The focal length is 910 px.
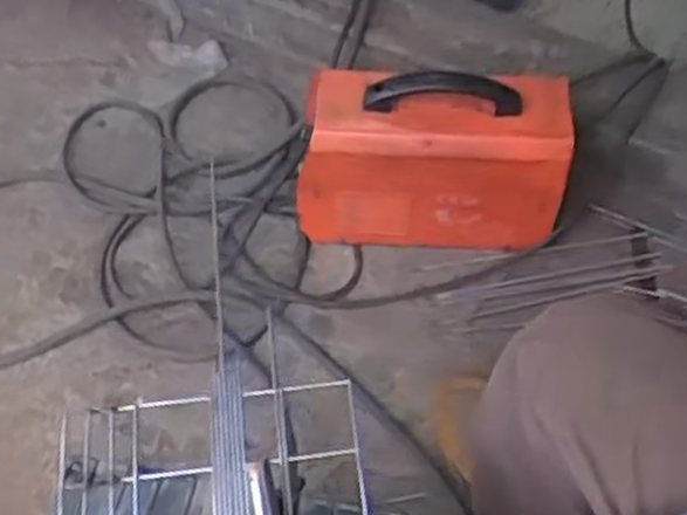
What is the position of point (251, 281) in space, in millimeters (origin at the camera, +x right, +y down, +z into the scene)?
(-121, 31, 1203)

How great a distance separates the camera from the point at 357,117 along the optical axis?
108.3cm

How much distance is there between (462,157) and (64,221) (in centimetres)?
56.7

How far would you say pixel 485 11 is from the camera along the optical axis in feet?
4.314

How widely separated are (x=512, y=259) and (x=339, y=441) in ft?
1.095

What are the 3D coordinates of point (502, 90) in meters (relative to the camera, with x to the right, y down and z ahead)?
(0.186, -0.195, 1.069)

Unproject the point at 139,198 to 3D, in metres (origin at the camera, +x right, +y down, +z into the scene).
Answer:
(-0.285, -0.083, 1.286)

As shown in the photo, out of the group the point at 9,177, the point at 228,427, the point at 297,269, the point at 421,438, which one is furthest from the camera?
the point at 9,177

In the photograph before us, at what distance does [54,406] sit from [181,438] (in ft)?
0.570

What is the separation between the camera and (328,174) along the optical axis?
108.1cm

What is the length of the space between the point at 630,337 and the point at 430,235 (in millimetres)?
630

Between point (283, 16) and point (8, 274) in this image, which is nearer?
point (8, 274)

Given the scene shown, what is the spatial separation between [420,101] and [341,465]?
17.13 inches

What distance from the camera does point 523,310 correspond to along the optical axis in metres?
1.163

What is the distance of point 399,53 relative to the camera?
1.295m

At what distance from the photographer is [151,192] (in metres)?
1.292

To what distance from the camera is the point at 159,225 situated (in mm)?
1271

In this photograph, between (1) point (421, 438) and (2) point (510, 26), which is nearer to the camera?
(1) point (421, 438)

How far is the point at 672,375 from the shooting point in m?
0.550

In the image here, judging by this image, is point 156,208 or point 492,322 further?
point 156,208

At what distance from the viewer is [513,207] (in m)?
1.148

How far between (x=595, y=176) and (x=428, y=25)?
329 millimetres

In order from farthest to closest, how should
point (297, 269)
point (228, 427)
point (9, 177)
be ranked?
point (9, 177) → point (297, 269) → point (228, 427)
